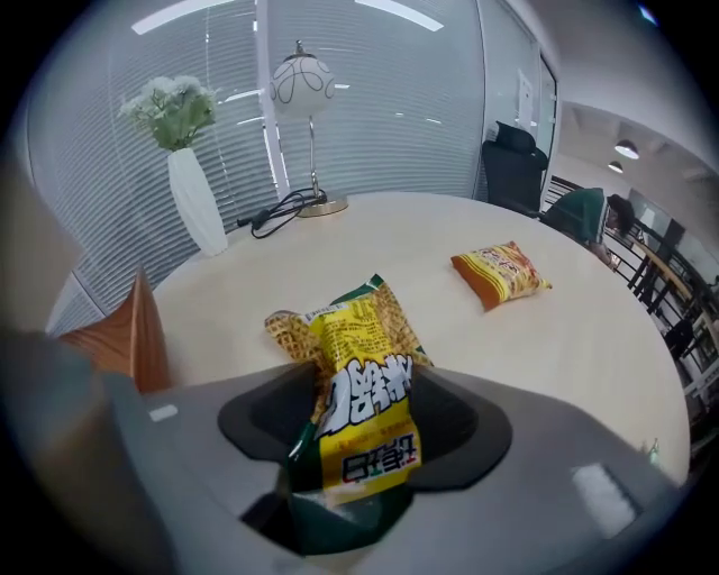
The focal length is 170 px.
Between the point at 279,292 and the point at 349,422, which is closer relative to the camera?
the point at 349,422

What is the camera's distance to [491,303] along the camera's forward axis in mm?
136

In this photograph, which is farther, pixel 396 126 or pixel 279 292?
pixel 396 126

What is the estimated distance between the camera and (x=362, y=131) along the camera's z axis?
498 millimetres

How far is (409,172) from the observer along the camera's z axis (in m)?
0.670

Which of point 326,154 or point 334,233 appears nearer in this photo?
point 334,233

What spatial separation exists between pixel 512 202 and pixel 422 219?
74.1 cm

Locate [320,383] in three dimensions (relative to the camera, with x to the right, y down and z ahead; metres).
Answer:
(-0.025, 0.061, 0.092)

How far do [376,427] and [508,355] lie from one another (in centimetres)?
11.2

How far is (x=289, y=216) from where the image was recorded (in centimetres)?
40.3

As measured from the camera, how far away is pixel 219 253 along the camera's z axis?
28.3 centimetres

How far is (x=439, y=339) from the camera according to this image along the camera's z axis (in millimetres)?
123

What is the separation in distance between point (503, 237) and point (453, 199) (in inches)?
11.07

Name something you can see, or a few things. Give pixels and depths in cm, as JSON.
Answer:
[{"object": "yellow snack packet", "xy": [356, 370], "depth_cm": 8.8}]

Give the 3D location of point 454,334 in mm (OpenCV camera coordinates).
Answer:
(75, 42, 125)

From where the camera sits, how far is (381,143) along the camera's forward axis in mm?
549

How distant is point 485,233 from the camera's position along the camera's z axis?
272 millimetres

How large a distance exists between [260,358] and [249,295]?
9.0 cm
